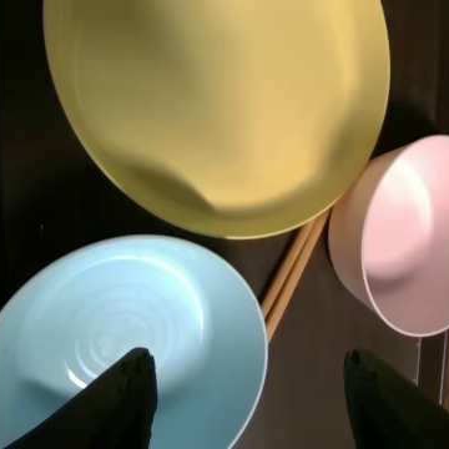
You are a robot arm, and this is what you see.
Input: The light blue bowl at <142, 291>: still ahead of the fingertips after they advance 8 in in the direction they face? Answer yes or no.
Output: no
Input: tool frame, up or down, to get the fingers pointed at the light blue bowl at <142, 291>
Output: down
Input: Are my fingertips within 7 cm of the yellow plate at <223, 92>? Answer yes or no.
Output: no
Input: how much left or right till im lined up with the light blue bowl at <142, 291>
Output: left by 0.053 m
